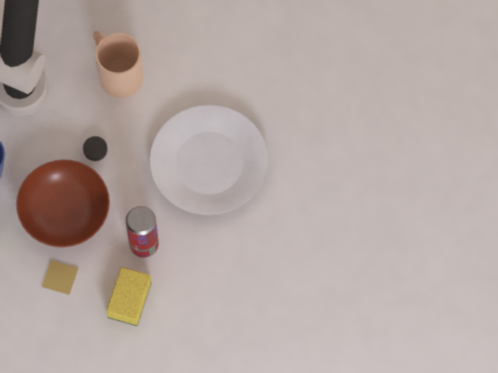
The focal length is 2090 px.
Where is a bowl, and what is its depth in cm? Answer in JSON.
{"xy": [62, 203], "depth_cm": 375.0}
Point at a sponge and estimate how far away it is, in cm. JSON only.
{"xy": [128, 296], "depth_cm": 365.2}
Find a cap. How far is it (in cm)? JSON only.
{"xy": [95, 148], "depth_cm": 377.6}
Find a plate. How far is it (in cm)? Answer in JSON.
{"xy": [208, 159], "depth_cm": 378.0}
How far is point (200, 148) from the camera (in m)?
3.79
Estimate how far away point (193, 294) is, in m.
3.70
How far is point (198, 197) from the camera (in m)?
3.75
